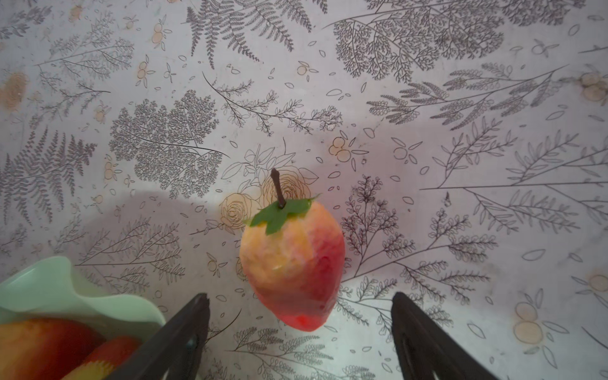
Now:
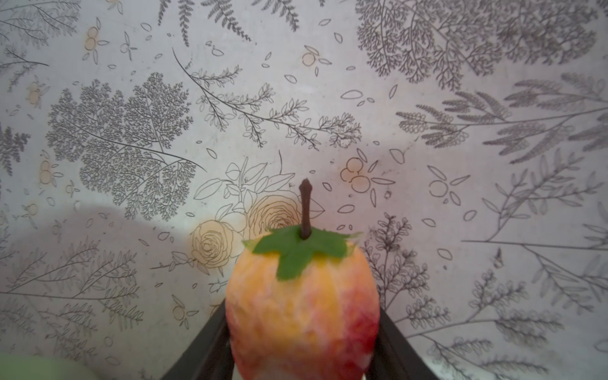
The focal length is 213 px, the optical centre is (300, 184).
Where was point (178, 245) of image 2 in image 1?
[210, 214]
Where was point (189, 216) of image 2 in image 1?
[218, 192]
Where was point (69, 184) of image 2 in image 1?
[126, 178]
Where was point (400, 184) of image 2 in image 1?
[372, 153]
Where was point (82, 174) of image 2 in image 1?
[136, 169]
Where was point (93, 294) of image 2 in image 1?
[146, 259]
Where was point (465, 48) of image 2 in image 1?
[413, 52]
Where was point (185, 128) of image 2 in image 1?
[213, 128]
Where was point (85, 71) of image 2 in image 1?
[137, 93]
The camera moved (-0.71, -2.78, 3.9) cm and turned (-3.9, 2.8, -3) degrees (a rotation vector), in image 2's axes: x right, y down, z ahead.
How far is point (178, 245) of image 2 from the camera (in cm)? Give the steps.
Match in image 1: (210, 214)
Lens distortion: small
With the camera's turn undone = (210, 214) rotated by (3.9, -2.8, 3) degrees = (197, 195)
Disparity in y = 195 − 245 = -50 px
Pixels from centre = 195 − 184 = 11 px
Depth = (focal length × move down − pixels from centre × move ahead) ÷ disparity = (213 × (-2.78) − 11 × 3.9) ÷ (-50) = (-592.14 − 42.9) ÷ (-50) = -635.04 ÷ (-50) = 12.7 cm
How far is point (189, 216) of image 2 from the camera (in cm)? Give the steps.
Match in image 1: (218, 192)
Lens distortion: small
With the camera's turn undone = (218, 192) rotated by (3.9, -2.8, 3) degrees = (206, 173)
Disparity in y = 173 − 216 = -43 px
Pixels from centre = 173 − 184 = -11 px
Depth = (focal length × move down − pixels from centre × move ahead) ÷ disparity = (213 × (-2.78) − (-11) × 3.9) ÷ (-43) = (-592.14 − (-42.9)) ÷ (-43) = -549.24 ÷ (-43) = 12.8 cm
